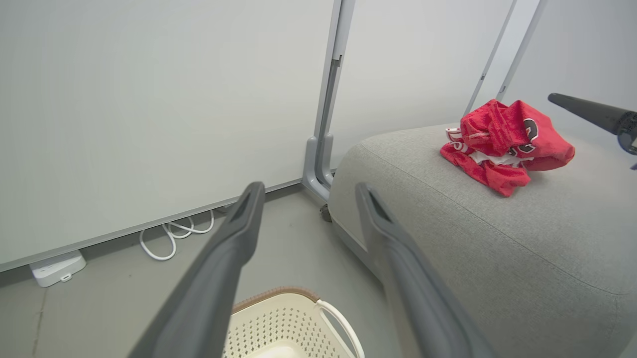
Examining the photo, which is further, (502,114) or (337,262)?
(337,262)

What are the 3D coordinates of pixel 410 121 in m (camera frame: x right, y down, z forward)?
(0.446, -0.244, 1.157)

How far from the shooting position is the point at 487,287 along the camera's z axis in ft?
1.186

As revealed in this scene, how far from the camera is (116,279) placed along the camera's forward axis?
1.799ft

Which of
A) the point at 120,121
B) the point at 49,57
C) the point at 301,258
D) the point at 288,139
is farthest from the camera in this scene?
the point at 288,139

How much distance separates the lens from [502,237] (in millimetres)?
358

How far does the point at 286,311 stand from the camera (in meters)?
0.444

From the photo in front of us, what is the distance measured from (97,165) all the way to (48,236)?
190mm

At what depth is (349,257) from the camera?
70.4 cm

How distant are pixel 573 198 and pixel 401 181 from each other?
0.310 m

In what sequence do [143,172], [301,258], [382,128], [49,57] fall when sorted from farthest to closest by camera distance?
[382,128] > [301,258] > [143,172] > [49,57]

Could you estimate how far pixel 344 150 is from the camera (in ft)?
3.167

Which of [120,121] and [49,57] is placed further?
[120,121]

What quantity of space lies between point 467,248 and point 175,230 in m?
0.719

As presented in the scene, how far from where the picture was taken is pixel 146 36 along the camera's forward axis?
43.5 centimetres

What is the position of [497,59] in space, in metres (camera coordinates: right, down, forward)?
(0.993, -0.622, 1.298)

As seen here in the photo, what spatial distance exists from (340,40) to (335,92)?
151 mm

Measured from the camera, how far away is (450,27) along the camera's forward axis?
98.6cm

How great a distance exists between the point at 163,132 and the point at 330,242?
53.2 centimetres

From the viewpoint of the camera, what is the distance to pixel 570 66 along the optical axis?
104.3cm

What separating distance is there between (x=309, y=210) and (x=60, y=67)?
0.698 metres

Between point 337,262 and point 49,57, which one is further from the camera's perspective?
point 337,262

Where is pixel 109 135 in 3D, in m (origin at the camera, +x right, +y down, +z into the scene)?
(-0.414, -0.072, 0.473)
